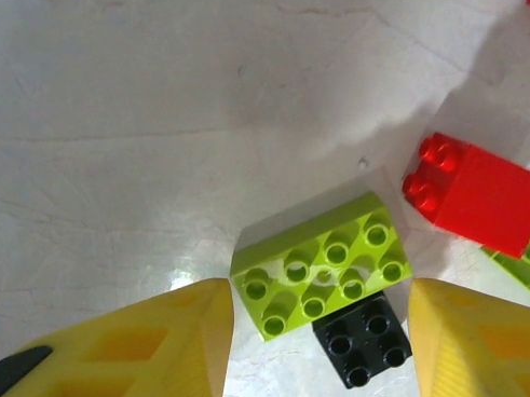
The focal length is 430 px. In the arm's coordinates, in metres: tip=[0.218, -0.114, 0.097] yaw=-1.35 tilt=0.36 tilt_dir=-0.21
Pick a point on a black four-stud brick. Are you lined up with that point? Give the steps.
Black four-stud brick: pixel (363, 342)
Where the gripper would land: (286, 203)
Offset right in the picture ≈ 0.027 m
Offset up in the picture ≈ -0.052 m
Picture right, in the arm's axes = (cos(yaw), sin(yaw)) = (cos(-1.35), sin(-1.35)) = (0.219, -0.976)
Picture up, in the arm's axes = (-sin(yaw), cos(yaw)) = (0.976, 0.219)
Move = offset right × picture right + offset up × picture up = 0.027 × (0.219, -0.976) + (-0.052) × (0.976, 0.219) = (-0.045, -0.038) m
Goal = tip + move = (0.218, -0.114) + (-0.045, -0.038) = (0.173, -0.152) m
Distance to move = √((-0.045)² + (-0.038)²) = 0.059 m
Lined up (within 0.02 m)? 0.059 ≥ 0.02, so no
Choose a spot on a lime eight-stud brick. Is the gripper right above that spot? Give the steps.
Lime eight-stud brick: pixel (321, 278)
Where the gripper would land: (286, 203)
Offset right in the picture ≈ 0.011 m
Offset up in the picture ≈ -0.024 m
Picture right, in the arm's axes = (cos(yaw), sin(yaw)) = (cos(-1.35), sin(-1.35)) = (0.219, -0.976)
Picture up, in the arm's axes = (-sin(yaw), cos(yaw)) = (0.976, 0.219)
Move = offset right × picture right + offset up × picture up = 0.011 × (0.219, -0.976) + (-0.024) × (0.976, 0.219) = (-0.021, -0.016) m
Goal = tip + move = (0.218, -0.114) + (-0.021, -0.016) = (0.197, -0.130) m
Distance to move = √((-0.021)² + (-0.016)²) = 0.026 m
Lined up (within 0.02 m)? 0.026 ≥ 0.02, so no
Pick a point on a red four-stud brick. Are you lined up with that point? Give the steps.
Red four-stud brick: pixel (480, 194)
Where the gripper would land: (286, 203)
Offset right in the picture ≈ 0.065 m
Offset up in the picture ≈ 0.009 m
Picture right, in the arm's axes = (cos(yaw), sin(yaw)) = (cos(-1.35), sin(-1.35)) = (0.219, -0.976)
Picture up, in the arm's axes = (-sin(yaw), cos(yaw)) = (0.976, 0.219)
Move = offset right × picture right + offset up × picture up = 0.065 × (0.219, -0.976) + 0.009 × (0.976, 0.219) = (0.023, -0.061) m
Goal = tip + move = (0.218, -0.114) + (0.023, -0.061) = (0.241, -0.175) m
Distance to move = √(0.023² + (-0.061)²) = 0.065 m
Lined up (within 0.02 m)? 0.065 ≥ 0.02, so no
